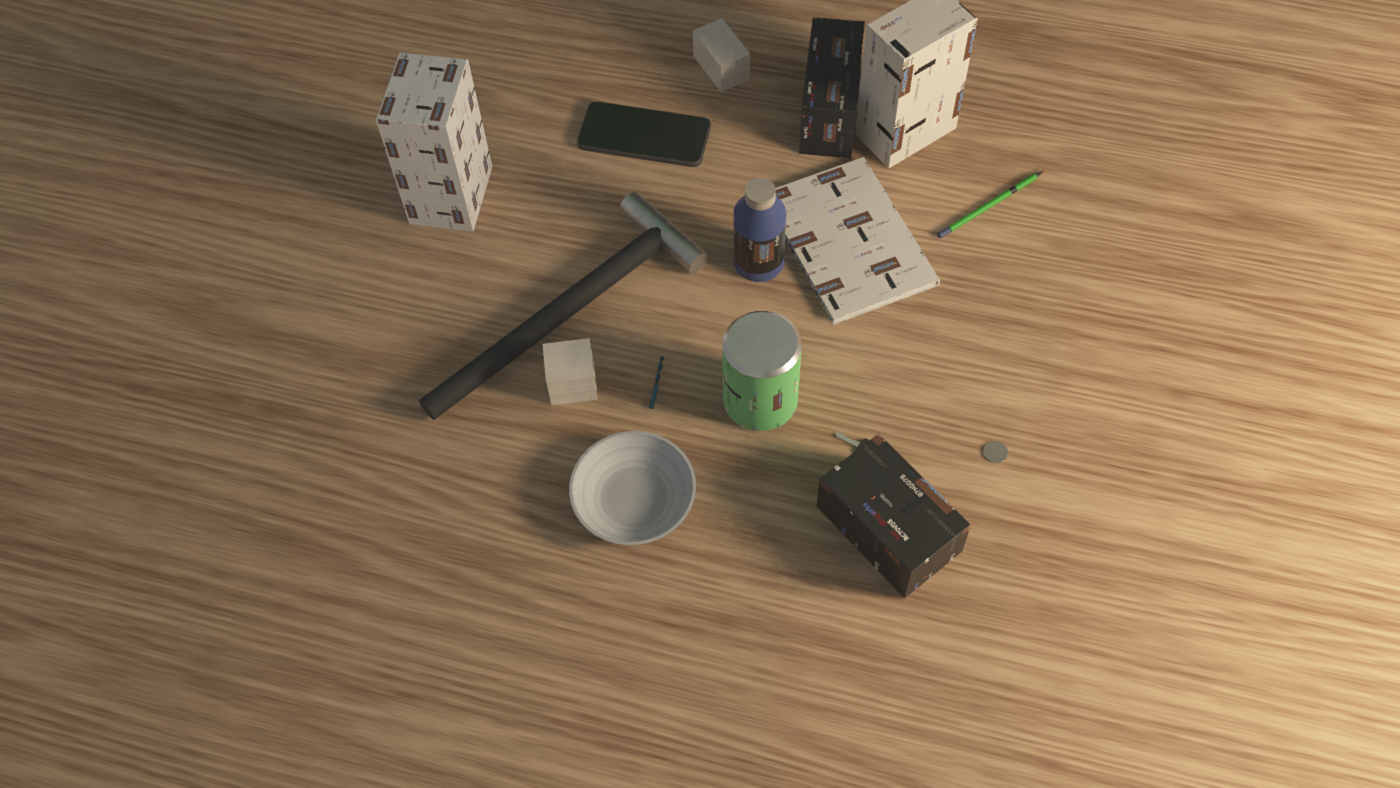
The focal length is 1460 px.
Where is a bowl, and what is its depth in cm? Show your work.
Pixel: (632, 487)
Edges: (569, 488), (695, 488)
Span in the image = 695 - 569 = 126 px
Real span ≈ 12.0 cm
Depth = focal length · real span / span in the image = 1460 · 12.0 / 126 = 139.0 cm
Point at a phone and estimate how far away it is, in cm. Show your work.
Pixel: (644, 134)
Edges: (582, 124), (706, 143)
Span in the image = √((706 - 582)² + (143 - 124)²) = 125 px
Real span ≈ 14.0 cm
Depth = focal length · real span / span in the image = 1460 · 14.0 / 125 = 163.5 cm
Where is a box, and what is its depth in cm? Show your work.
Pixel: (913, 76)
Edges: (861, 77), (963, 88)
Span in the image = √((963 - 861)² + (88 - 77)²) = 103 px
Real span ≈ 11.4 cm
Depth = focal length · real span / span in the image = 1460 · 11.4 / 103 = 161.6 cm
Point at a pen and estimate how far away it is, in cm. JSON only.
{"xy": [988, 205], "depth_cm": 155.7}
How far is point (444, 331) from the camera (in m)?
1.499
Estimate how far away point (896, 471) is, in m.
1.339
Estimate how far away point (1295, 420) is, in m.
1.425
